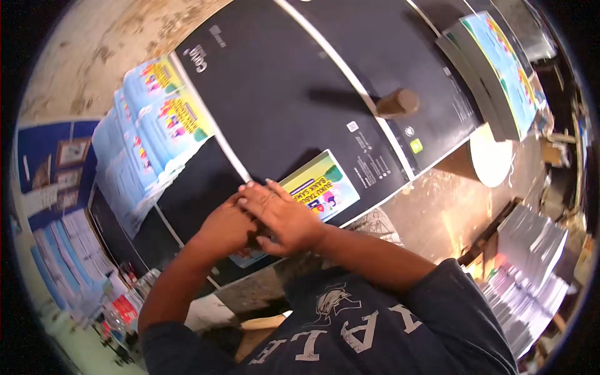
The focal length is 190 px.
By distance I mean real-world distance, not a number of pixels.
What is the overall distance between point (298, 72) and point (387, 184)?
287 millimetres

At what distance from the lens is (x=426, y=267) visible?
0.780ft

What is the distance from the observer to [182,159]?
1.162 ft

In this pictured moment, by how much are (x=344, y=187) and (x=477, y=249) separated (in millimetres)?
1837

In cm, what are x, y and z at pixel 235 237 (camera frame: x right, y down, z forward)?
(-11.4, 8.0, 29.7)

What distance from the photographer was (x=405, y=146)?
339 mm

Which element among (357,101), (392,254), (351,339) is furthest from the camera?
(357,101)

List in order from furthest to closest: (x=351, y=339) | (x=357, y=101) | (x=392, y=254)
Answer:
(x=357, y=101)
(x=392, y=254)
(x=351, y=339)

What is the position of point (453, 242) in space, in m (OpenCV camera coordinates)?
(1.239, 0.446, 1.208)

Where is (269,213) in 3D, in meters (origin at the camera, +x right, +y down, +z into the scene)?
(-0.056, 0.039, 0.301)

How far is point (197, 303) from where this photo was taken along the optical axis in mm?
1417

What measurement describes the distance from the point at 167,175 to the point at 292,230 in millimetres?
304

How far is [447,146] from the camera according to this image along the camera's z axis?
32.8 cm

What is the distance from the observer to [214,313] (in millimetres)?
1475

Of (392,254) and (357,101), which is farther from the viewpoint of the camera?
(357,101)

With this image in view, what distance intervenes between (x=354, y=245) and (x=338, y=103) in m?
0.264

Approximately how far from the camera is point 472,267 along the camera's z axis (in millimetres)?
1038

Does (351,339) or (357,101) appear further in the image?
(357,101)

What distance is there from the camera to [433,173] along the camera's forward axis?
1081mm

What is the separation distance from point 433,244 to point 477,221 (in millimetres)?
505

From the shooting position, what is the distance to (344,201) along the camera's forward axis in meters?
0.350

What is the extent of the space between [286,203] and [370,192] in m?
0.167
